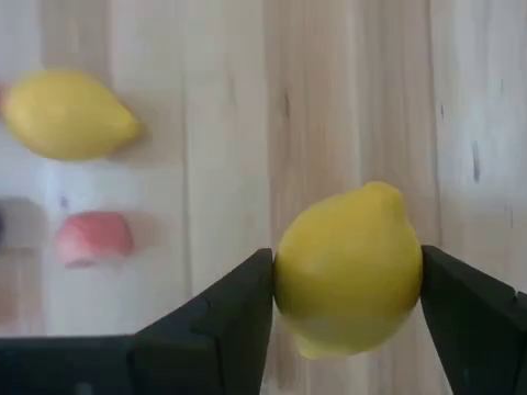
In this picture, how far from the camera is the little round yellow toy lemon near [346, 269]? Round it. Write numbers in words. nine centimetres
